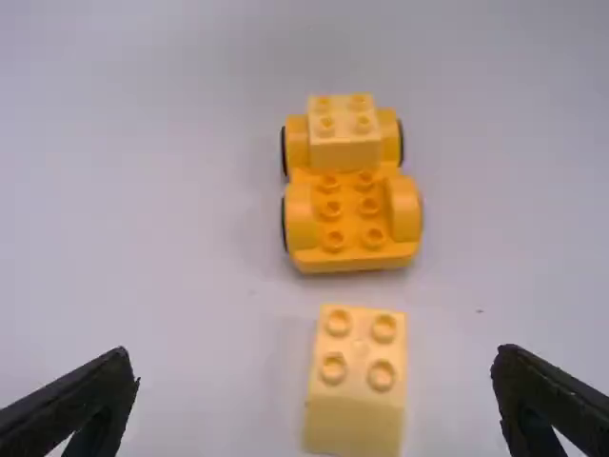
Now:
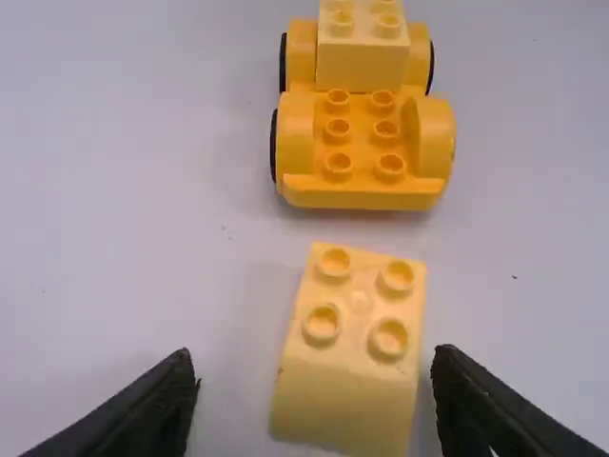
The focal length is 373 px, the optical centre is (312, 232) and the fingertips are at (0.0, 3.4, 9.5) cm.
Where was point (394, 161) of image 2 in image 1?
[376, 233]
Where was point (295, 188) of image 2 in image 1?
[304, 260]
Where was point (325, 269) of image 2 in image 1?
[331, 326]
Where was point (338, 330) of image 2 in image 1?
[344, 372]
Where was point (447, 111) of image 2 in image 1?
[413, 188]
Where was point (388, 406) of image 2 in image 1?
[386, 422]
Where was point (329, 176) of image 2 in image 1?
[329, 249]
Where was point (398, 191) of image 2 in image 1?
[381, 256]
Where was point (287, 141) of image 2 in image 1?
[294, 225]
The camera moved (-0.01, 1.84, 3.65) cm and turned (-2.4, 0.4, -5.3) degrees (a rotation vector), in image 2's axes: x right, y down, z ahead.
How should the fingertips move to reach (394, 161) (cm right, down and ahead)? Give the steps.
In image 1: (376, 233)
Lens distortion: small
With the camera's turn undone = (376, 233) rotated by (2.4, -0.4, 5.3) degrees = (374, 223)
Disparity in y = 223 - 161 = 62 px
Pixels from centre = 223 - 232 = -9 px
Depth = (focal length · move down - pixels from centre · move ahead) / disparity = (373 · 1.84 - (-9) · 3.65) / 62 = (686.32 - (-32.85)) / 62 = 719.17 / 62 = 11.6 cm
Right of the camera = (x - centre x) · depth / focal length = (394 - 312) · 11.6 / 373 = 2.6 cm
Down from the camera = (y - centre y) · depth / focal length = (161 - 232) · 11.6 / 373 = -2.2 cm
From the fingertips = (right, down, depth) - fingertips = (2.6, -2.2, 11.6) - (0.0, 3.4, 9.5) = (2.6, -5.6, 2.1) cm
Would the fingertips close on that exact spot? no
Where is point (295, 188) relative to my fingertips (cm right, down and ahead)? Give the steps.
In image 1: (304, 260)
Lens distortion: small
With the camera's turn undone = (304, 260) rotated by (2.4, -0.4, 5.3) degrees = (300, 243)
Disparity in y = 243 - 188 = 55 px
Pixels from centre = 243 - 232 = 11 px
Depth = (focal length · move down - pixels from centre · move ahead) / disparity = (373 · 1.84 - 11 · 3.65) / 55 = (686.32 - 40.15) / 55 = 646.17 / 55 = 11.7 cm
Right of the camera = (x - centre x) · depth / focal length = (295 - 312) · 11.7 / 373 = -0.5 cm
Down from the camera = (y - centre y) · depth / focal length = (188 - 232) · 11.7 / 373 = -1.4 cm
From the fingertips = (right, down, depth) - fingertips = (-0.5, -1.4, 11.7) - (0.0, 3.4, 9.5) = (-0.5, -4.8, 2.2) cm
Would the fingertips close on that exact spot? no
